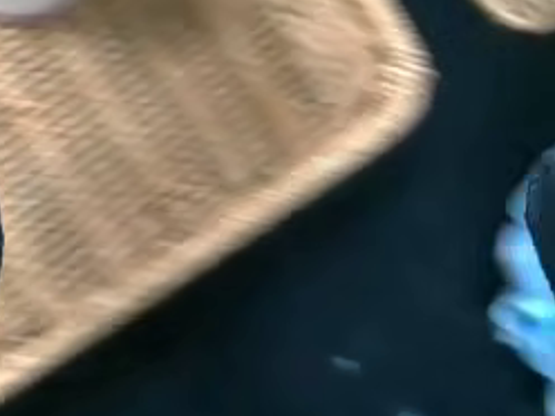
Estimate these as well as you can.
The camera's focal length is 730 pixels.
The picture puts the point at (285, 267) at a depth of eleven inches.
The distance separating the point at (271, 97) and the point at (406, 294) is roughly four inches.
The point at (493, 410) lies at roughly twelve inches from the camera.
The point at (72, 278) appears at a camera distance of ten inches.
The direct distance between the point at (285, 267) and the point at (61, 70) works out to four inches.
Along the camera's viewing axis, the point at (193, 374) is eleven inches out.
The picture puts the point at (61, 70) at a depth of eleven inches.
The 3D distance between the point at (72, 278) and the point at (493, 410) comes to seven inches.
